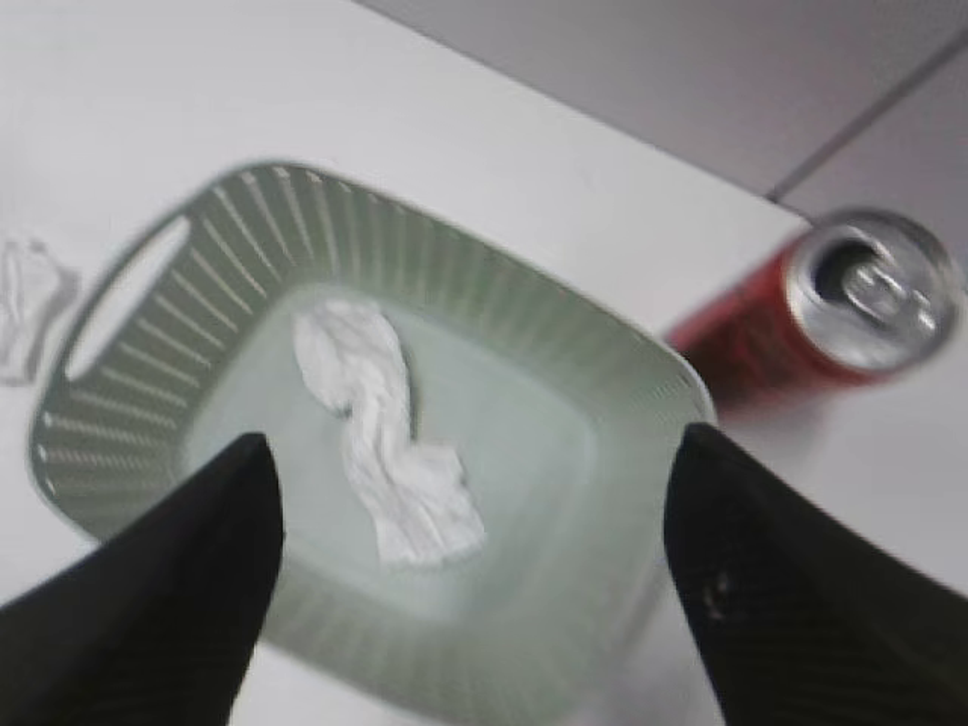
**Distance from the end of the fingers to the basket at 472,471, please.**
about 23.4 centimetres

